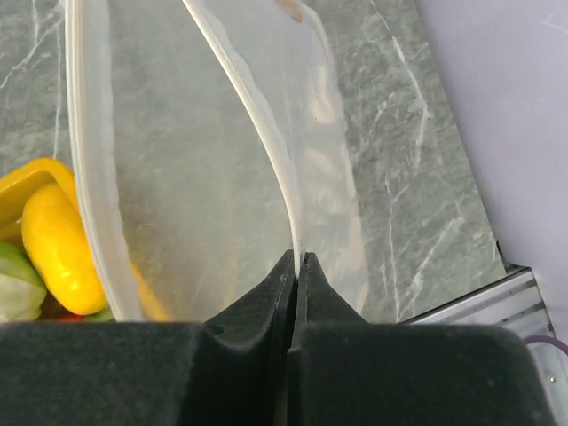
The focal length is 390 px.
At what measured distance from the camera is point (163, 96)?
1.337ft

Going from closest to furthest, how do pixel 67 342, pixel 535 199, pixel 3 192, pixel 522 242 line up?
pixel 67 342, pixel 3 192, pixel 535 199, pixel 522 242

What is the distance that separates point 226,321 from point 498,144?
0.425 metres

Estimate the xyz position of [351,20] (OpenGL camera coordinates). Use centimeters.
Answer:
(7.8, 21.9, -43.0)

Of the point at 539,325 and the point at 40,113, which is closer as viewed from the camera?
the point at 40,113

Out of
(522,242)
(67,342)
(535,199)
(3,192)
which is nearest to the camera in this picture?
(67,342)

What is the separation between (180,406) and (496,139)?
46.0cm

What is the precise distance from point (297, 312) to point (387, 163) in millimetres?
369

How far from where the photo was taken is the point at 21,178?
0.332 m

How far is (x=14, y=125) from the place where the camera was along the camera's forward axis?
1.290ft

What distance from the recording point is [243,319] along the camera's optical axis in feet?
0.272

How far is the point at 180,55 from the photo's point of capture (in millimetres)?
410

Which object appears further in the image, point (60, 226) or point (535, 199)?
point (535, 199)

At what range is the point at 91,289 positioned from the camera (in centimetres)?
34.8

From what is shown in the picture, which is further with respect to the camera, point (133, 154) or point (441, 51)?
point (441, 51)

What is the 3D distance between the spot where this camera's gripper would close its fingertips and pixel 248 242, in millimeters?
266

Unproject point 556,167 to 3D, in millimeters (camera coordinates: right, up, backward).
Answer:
(257, 43, -341)

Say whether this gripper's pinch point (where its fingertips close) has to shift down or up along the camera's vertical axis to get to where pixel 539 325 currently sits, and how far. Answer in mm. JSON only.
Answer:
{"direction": "down", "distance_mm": 118}

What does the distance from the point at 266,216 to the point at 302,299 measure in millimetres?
320

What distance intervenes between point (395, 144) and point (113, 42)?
1.041 feet

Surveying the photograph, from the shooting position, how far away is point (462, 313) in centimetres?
43.3

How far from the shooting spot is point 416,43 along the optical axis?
1.435ft

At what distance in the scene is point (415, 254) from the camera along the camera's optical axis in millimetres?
429

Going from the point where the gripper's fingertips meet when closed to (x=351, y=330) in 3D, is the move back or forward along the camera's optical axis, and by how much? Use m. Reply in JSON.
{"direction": "back", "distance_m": 0.116}

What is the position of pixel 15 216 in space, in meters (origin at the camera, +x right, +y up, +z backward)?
(-0.250, -0.004, -0.377)

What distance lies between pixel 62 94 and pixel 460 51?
421 millimetres

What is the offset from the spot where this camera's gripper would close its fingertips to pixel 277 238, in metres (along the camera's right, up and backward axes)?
(-0.012, -0.009, -0.265)
